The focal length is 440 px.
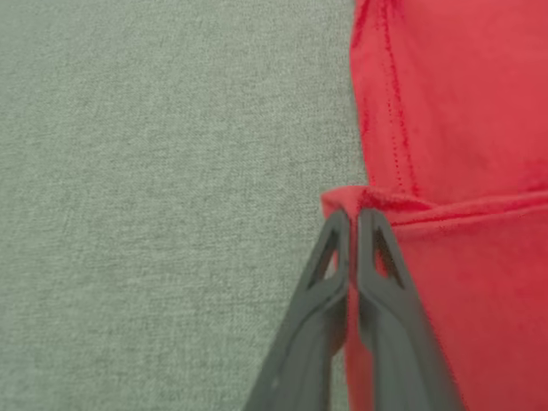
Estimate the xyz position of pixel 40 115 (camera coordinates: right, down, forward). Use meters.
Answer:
(-0.106, -0.041, 0.216)

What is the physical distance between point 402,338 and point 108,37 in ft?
0.747

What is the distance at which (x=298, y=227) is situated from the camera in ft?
0.475

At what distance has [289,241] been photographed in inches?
5.64

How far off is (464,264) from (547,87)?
7.3 cm

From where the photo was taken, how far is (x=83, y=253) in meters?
0.166

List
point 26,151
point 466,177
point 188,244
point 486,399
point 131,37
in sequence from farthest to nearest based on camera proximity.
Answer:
point 131,37, point 26,151, point 188,244, point 466,177, point 486,399

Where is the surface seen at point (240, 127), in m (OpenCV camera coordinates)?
(-0.012, -0.031, 0.176)

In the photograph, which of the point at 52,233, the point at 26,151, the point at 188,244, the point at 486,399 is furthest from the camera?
the point at 26,151

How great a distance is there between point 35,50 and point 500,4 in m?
0.236

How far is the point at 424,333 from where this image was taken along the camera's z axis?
6.9 centimetres

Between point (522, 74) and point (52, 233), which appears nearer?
point (522, 74)

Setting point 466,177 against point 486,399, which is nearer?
point 486,399

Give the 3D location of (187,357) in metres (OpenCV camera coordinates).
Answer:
(-0.025, 0.046, 0.135)

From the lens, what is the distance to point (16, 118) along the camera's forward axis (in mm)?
222

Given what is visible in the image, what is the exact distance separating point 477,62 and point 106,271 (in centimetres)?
15.1

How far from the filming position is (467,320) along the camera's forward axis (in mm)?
109

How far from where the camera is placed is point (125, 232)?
16.5 cm

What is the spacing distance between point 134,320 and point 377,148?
0.323ft

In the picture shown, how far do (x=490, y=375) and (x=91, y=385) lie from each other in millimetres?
118

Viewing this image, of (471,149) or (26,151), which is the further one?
(26,151)

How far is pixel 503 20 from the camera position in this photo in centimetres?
15.1

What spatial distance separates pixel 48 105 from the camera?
0.220 meters
